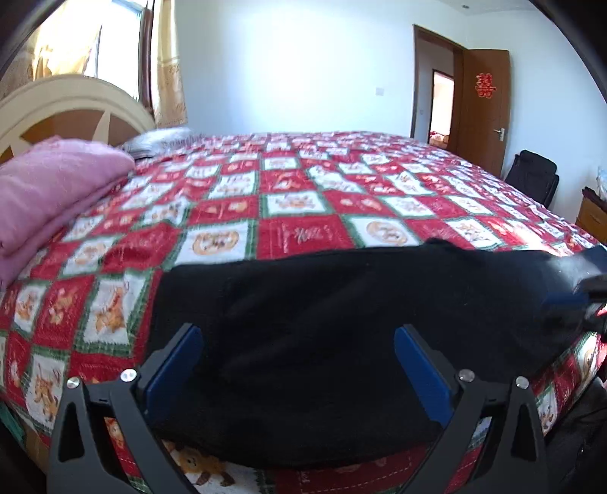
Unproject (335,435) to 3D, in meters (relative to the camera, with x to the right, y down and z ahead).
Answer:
(0.021, 0.095, 0.097)

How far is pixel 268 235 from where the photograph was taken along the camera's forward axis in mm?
243

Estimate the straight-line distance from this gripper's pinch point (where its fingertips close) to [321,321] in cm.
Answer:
2.2

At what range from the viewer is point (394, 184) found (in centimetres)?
44.5

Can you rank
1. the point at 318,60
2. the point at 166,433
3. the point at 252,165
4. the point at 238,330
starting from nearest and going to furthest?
the point at 166,433 < the point at 238,330 < the point at 252,165 < the point at 318,60

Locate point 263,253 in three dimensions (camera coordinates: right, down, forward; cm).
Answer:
(-3.1, -0.6, 21.7)

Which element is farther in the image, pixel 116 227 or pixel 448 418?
pixel 116 227

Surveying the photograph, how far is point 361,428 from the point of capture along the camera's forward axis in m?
0.100

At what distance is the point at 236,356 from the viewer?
12.4cm

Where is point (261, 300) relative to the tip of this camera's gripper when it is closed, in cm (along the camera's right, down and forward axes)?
(-2.2, -0.9, 1.5)

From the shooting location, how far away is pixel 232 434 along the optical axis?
9.1cm

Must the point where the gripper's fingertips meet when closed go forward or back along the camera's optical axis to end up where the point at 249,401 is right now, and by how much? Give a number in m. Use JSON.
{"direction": "back", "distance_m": 0.025}

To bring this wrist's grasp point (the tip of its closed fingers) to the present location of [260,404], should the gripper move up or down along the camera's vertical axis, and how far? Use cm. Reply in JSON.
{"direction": "down", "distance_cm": 4.2}

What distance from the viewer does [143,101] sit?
1.151 metres

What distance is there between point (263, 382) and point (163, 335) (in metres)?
0.074

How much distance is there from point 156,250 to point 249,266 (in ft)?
0.434

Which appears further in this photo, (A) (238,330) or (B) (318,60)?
(B) (318,60)

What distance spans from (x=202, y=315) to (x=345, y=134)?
4.547 ft

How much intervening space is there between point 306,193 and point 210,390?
30.7cm

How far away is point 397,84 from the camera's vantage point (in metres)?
1.817

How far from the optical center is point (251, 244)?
22.9cm

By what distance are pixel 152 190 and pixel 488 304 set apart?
581 millimetres

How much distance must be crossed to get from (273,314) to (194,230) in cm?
17.1

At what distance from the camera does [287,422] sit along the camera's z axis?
10.1 centimetres

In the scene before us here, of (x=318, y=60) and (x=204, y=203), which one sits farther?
(x=318, y=60)

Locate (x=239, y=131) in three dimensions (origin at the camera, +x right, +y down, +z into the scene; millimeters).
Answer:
(-566, -1274, 2029)

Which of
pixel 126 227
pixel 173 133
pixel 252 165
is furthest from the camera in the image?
pixel 173 133
